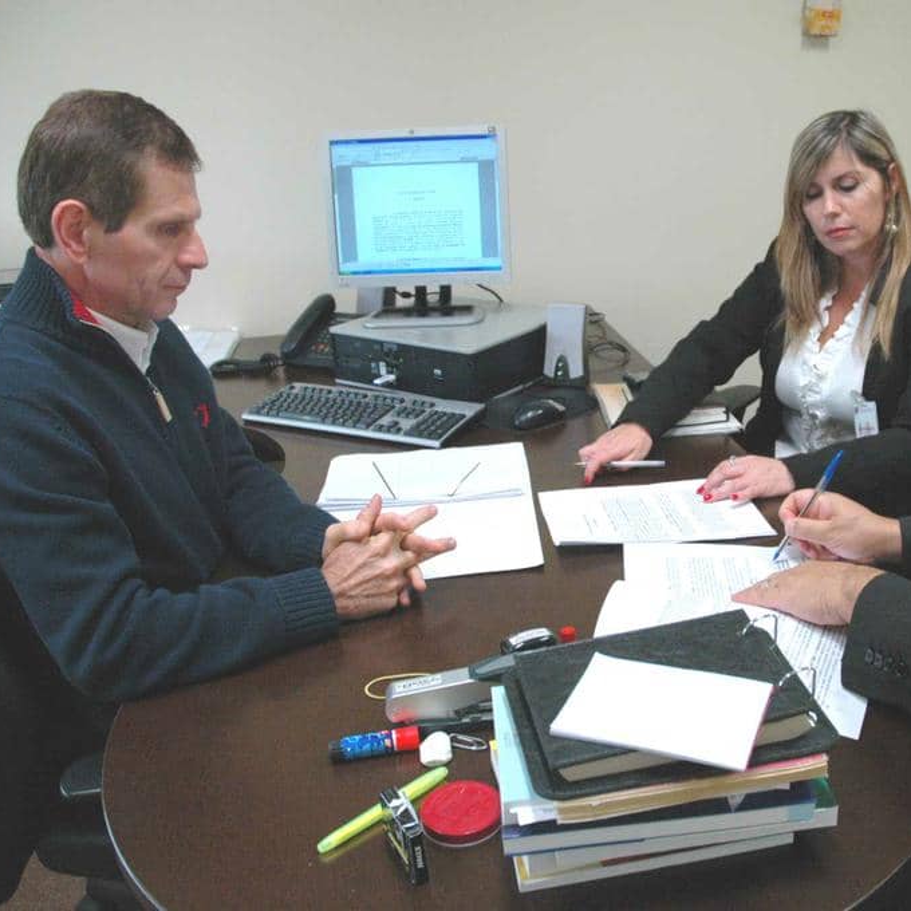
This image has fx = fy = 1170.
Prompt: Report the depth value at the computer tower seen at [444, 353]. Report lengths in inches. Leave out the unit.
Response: 74.0

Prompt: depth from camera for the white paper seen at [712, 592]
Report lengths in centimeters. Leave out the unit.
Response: 124.9

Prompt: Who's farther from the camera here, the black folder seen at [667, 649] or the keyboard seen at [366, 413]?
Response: keyboard

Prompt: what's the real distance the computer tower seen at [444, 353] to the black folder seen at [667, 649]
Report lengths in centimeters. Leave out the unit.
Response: 99.5

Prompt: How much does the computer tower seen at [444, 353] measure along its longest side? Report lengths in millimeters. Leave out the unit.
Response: 342

